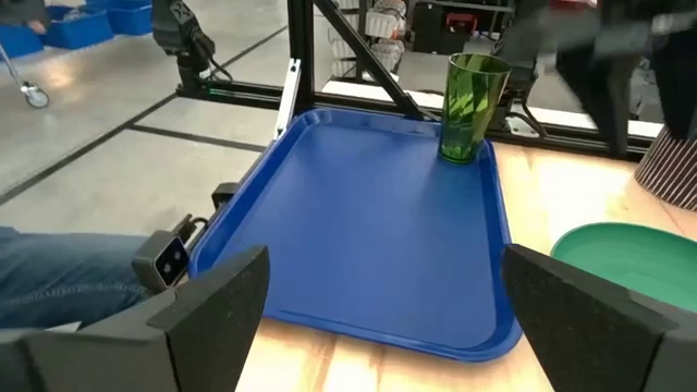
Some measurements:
Compared with the jaws, the green plate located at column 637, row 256 is off to the right.
The approach depth from the fingertips to the green plate is about 25.8 cm.
